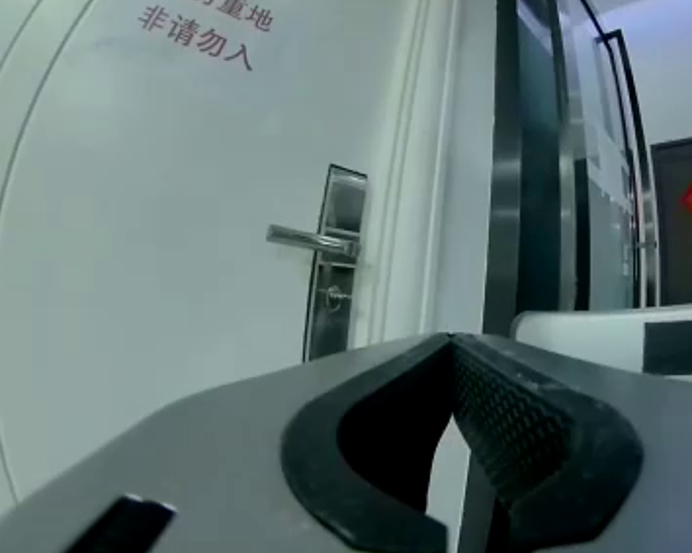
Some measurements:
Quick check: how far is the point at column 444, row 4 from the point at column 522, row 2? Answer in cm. around 38.9 centimetres
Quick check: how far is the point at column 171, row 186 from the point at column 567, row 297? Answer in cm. around 68.2 centimetres
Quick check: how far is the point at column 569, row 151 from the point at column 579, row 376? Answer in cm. around 65.0 centimetres
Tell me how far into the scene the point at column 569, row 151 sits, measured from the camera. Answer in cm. around 47.4 centimetres
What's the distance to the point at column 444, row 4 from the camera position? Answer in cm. around 47.8 centimetres
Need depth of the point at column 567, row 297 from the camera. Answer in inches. around 18.9 inches
